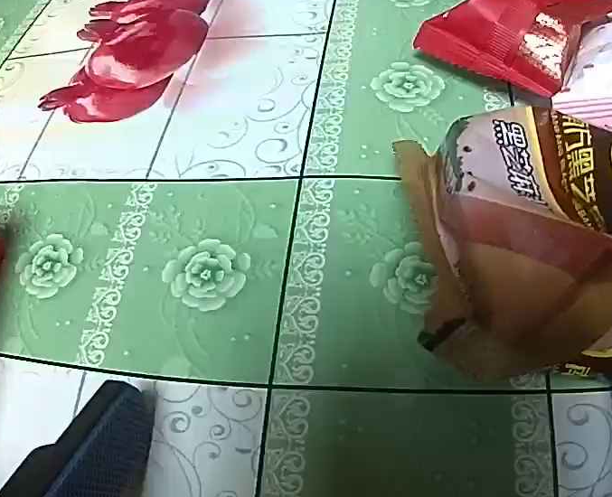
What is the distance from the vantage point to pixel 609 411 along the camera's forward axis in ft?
0.341

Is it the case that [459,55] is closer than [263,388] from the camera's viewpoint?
No

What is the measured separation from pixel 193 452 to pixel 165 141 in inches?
3.67

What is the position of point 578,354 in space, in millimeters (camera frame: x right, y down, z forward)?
(54, 22, 101)

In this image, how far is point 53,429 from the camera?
117mm

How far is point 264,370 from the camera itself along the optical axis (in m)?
0.120

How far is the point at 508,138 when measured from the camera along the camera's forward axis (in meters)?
0.102

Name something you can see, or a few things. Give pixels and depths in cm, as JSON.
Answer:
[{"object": "brown packet", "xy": [600, 246], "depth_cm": 8.8}, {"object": "green fruit-print tablecloth", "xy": [193, 282], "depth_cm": 13.5}]

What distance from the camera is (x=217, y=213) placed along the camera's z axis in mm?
146

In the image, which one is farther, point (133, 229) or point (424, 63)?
point (424, 63)

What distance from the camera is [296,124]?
16.1 cm

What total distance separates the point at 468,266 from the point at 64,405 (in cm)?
9.6

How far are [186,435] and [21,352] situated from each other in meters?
0.052

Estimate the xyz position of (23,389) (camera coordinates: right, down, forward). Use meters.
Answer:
(-0.071, 0.035, 0.124)

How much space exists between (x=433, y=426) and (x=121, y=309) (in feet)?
0.258

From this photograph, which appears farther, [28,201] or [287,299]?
[28,201]

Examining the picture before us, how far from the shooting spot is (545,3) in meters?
0.154

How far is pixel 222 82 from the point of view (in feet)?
0.579
